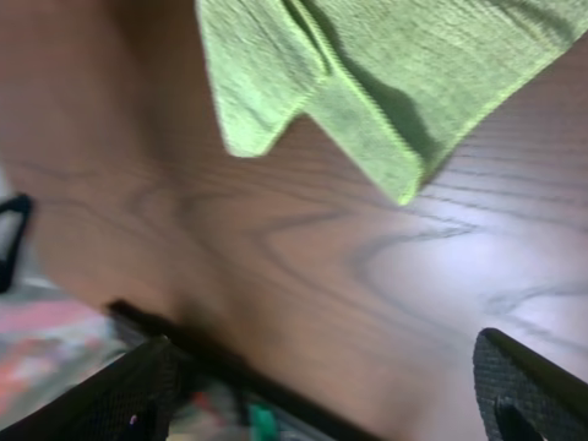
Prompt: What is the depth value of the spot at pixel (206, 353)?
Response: Seen from the camera, the spot at pixel (206, 353) lies at a depth of 46.4 cm.

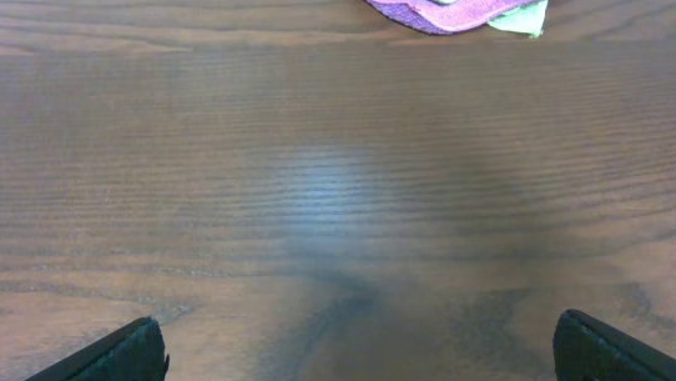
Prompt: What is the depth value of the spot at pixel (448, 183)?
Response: Seen from the camera, the spot at pixel (448, 183) lies at a depth of 22.6 cm.

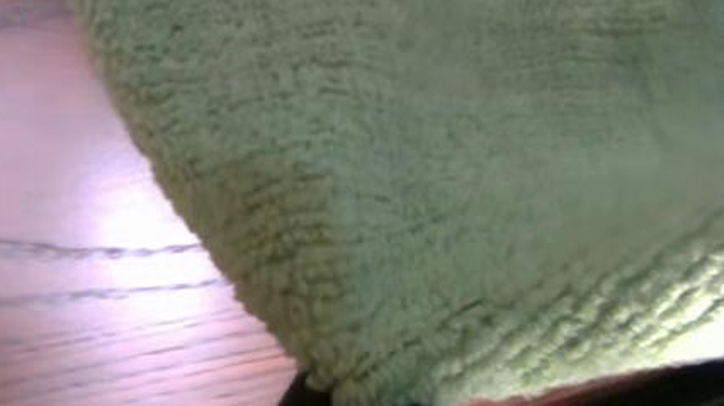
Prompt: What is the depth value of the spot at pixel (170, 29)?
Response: Seen from the camera, the spot at pixel (170, 29) lies at a depth of 12.1 cm.

